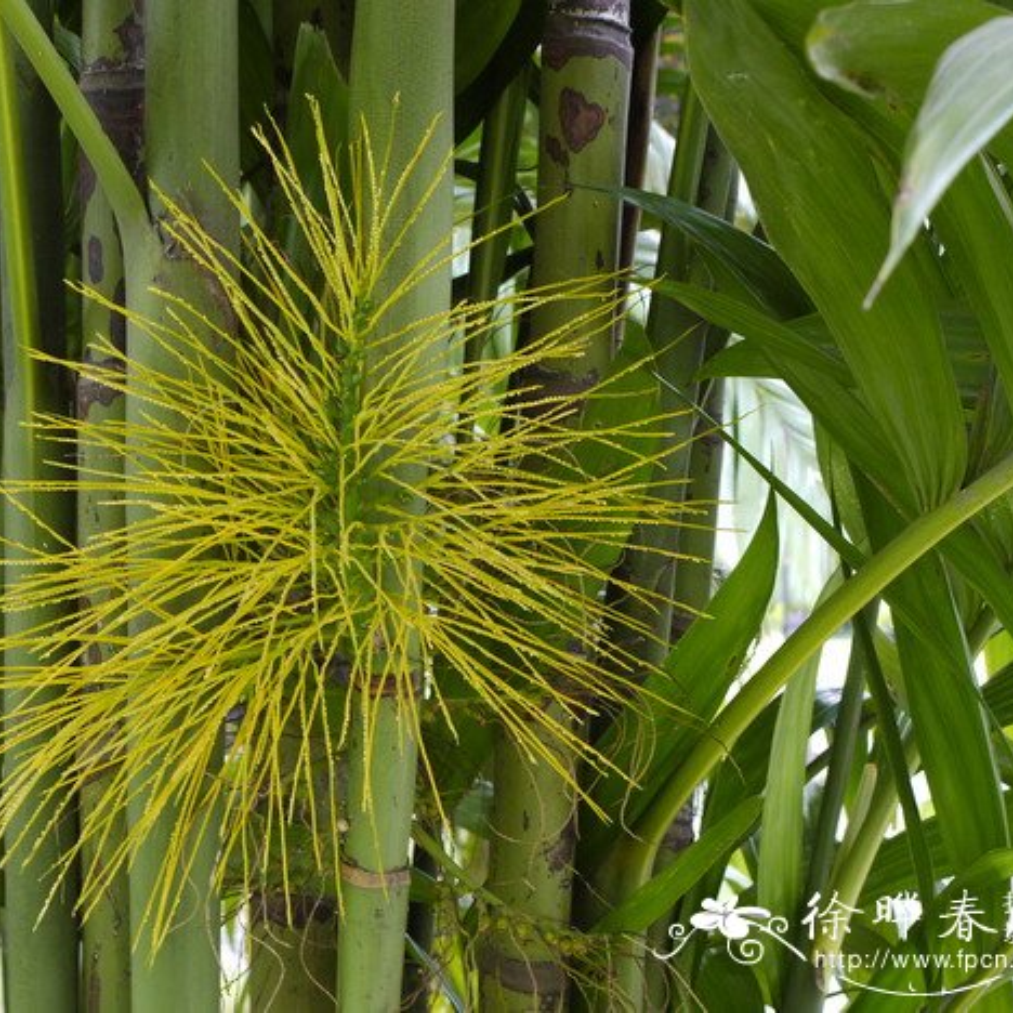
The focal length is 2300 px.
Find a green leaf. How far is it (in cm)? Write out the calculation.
Location: (786, 797)
Edges: (773, 992), (817, 654)
Size in the image = √((817 − 773)² + (992 − 654)²) = 341 px
Real size ≈ 16.5 cm
Depth = focal length × real size / size in the image = 2300 × 16.5 / 341 = 111.3 cm
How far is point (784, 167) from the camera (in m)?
0.887
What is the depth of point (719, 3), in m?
0.847
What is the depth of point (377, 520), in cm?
87.7
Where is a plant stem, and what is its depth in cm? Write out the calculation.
Location: (494, 200)
Edges: (472, 360), (516, 74)
Size in the image = √((516 − 472)² + (360 − 74)²) = 289 px
Real size ≈ 13.9 cm
Depth = focal length × real size / size in the image = 2300 × 13.9 / 289 = 110.6 cm
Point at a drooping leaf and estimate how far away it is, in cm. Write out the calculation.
Location: (706, 659)
Edges: (630, 804), (775, 503)
Size in the image = √((775 − 630)² + (804 − 503)²) = 334 px
Real size ≈ 15.6 cm
Depth = focal length × real size / size in the image = 2300 × 15.6 / 334 = 107.4 cm
